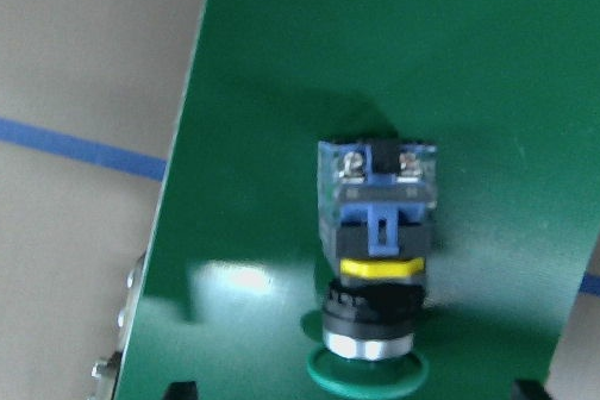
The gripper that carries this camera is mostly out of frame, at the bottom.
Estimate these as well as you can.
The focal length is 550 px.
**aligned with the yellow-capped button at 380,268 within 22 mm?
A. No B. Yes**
A

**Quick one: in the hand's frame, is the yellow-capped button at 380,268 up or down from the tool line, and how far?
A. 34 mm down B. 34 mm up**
B

